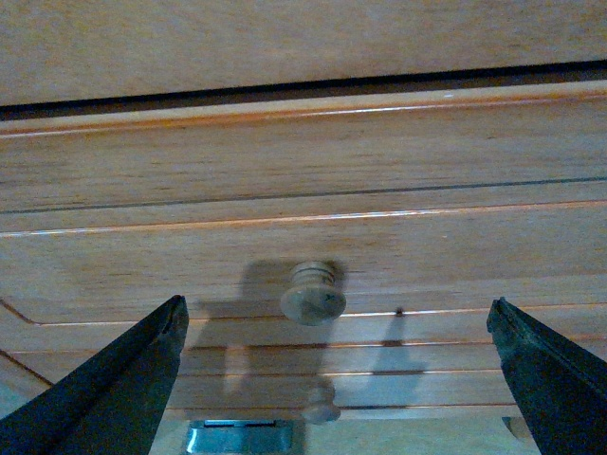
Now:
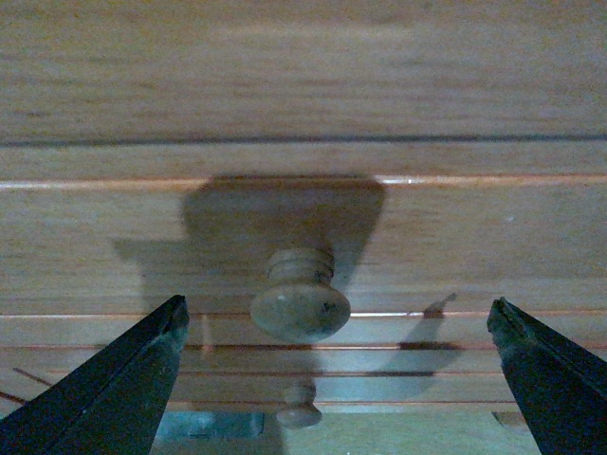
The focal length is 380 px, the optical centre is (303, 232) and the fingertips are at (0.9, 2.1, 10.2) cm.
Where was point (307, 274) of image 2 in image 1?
[316, 278]
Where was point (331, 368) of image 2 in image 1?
[348, 365]
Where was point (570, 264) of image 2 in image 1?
[500, 268]
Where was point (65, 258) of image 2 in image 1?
[157, 274]
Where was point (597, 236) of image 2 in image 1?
[508, 246]
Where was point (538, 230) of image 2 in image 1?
[466, 244]
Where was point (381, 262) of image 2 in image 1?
[367, 270]
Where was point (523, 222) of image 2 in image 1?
[454, 238]
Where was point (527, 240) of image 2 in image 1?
[462, 250]
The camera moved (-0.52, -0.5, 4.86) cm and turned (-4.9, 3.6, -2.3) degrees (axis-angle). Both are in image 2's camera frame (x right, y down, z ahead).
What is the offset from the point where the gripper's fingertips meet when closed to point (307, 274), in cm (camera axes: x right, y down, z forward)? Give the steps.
In image 1: (316, 278)
Lens distortion: small
With the camera's turn undone = (316, 278) rotated by (4.9, -3.6, 2.3) degrees = (291, 245)
Shift in y = 245 - 274 = -29 px
Pixels from centre = 245 - 232 = 13 px
Depth = (focal length × move down - pixels from centre × move ahead) / shift = (380 × (-0.5) - 13 × 4.86) / (-29) = (-190 - 63.18) / (-29) = -253.18 / (-29) = 8.7 cm
Right of the camera = (x - centre x) × depth / focal length = (307 - 303) × 8.7 / 380 = 0.1 cm
Down from the camera = (y - centre y) × depth / focal length = (274 - 232) × 8.7 / 380 = 1.0 cm
From the fingertips = (right, down, depth) - fingertips = (0.1, 1.0, 8.7) - (0.9, 2.1, 10.2) = (-0.8, -1.1, -1.5) cm
Between the fingers? maybe
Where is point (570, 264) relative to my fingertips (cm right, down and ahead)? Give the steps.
In image 1: (500, 268)
Lens distortion: small
With the camera's turn undone = (500, 268) rotated by (4.9, -3.6, 2.3) degrees = (469, 242)
Shift in x = 469 - 570 = -101 px
Pixels from centre = 469 - 303 = 166 px
Depth = (focal length × move right - pixels from centre × move ahead) / shift = (380 × (-0.52) - 166 × 4.86) / (-101) = (-197.6 - 806.76) / (-101) = -1004.36 / (-101) = 9.9 cm
Right of the camera = (x - centre x) × depth / focal length = (570 - 303) × 9.9 / 380 = 7.0 cm
Down from the camera = (y - centre y) × depth / focal length = (264 - 232) × 9.9 / 380 = 0.8 cm
From the fingertips = (right, down, depth) - fingertips = (7.0, 0.8, 9.9) - (0.9, 2.1, 10.2) = (6.1, -1.3, -0.3) cm
Between the fingers? no
